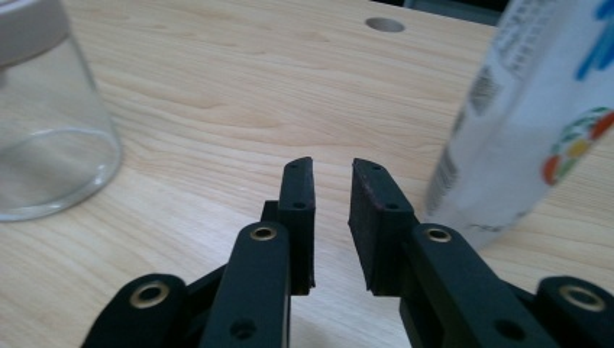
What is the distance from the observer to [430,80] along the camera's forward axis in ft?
0.959

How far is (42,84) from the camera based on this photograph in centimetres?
12.7

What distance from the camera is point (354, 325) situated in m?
0.131

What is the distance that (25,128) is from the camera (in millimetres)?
129

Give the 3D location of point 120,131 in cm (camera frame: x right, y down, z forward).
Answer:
(-12.3, -2.8, 20.8)

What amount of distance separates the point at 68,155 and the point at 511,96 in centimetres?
18.8

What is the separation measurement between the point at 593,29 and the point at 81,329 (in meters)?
0.197

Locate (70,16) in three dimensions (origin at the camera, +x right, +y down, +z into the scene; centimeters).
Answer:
(-25.3, -16.8, 33.4)

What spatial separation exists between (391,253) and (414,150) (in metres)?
0.158

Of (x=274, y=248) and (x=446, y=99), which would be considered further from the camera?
(x=446, y=99)

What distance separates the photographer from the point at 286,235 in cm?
7.1

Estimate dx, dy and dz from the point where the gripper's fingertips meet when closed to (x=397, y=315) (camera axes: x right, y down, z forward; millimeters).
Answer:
(30, 54, 23)

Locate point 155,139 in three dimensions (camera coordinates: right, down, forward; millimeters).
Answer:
(-98, -22, 204)

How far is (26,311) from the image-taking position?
12.5 cm

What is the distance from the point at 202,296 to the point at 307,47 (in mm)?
303

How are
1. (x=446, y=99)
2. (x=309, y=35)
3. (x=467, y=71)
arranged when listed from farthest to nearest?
(x=309, y=35) → (x=467, y=71) → (x=446, y=99)

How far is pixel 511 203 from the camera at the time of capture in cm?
12.9

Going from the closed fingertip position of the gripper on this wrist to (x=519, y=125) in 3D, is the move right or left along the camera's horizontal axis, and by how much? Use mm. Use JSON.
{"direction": "right", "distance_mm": 64}

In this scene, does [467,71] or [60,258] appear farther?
[467,71]

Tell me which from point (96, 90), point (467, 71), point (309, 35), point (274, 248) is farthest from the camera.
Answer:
point (309, 35)

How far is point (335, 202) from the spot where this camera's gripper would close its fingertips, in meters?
0.067

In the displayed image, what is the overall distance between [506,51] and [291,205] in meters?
0.098

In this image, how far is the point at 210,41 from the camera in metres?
0.316

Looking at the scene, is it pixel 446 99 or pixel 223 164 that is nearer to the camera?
pixel 223 164

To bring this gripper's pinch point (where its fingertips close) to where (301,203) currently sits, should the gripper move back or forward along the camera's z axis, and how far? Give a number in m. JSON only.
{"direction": "back", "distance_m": 0.033}

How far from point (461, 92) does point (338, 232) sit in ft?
0.654

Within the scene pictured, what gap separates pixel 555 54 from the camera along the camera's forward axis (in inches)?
3.63
